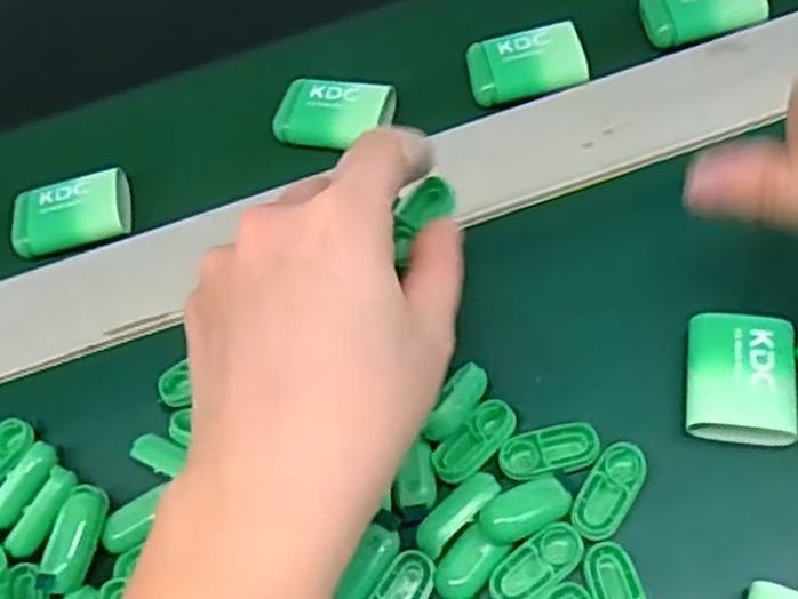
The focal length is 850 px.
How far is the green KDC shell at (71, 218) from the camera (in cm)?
38.6
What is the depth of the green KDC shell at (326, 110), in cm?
38.8
